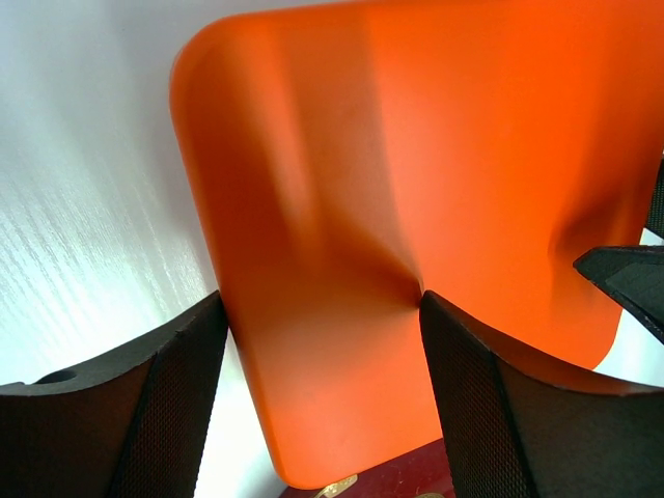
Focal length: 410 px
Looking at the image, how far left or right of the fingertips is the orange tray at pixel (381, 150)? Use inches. Right: 0.7 inches
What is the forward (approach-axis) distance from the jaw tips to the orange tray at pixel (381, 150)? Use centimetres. 1.8 centimetres
